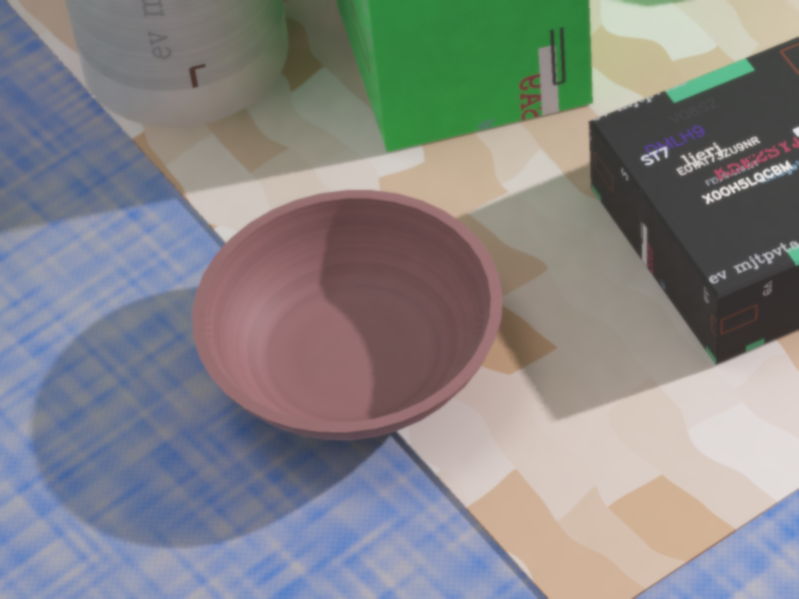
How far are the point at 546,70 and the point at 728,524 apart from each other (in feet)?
0.48

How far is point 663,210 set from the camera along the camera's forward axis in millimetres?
696

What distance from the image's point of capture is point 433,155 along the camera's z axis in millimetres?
753

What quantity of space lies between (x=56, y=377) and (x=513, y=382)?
4.75 inches

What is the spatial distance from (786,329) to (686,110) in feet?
0.21

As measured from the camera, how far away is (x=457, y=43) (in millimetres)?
728

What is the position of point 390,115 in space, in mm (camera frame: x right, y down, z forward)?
(-3, -50, 743)

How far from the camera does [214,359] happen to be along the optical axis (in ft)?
2.24

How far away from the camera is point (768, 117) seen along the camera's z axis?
71.4 cm

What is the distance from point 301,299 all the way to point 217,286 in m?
0.03

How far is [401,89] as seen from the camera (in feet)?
2.42

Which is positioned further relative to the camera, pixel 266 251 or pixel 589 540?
pixel 266 251

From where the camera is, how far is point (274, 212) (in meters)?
0.71

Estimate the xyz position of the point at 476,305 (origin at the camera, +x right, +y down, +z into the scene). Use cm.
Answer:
(2.0, 0.2, 69.8)

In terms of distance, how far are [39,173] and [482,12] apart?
13.6 cm

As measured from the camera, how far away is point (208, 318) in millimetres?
695

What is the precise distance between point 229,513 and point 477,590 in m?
0.07

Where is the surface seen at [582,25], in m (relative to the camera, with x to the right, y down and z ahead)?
(0.050, -0.074, 0.735)

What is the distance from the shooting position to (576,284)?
72.0cm
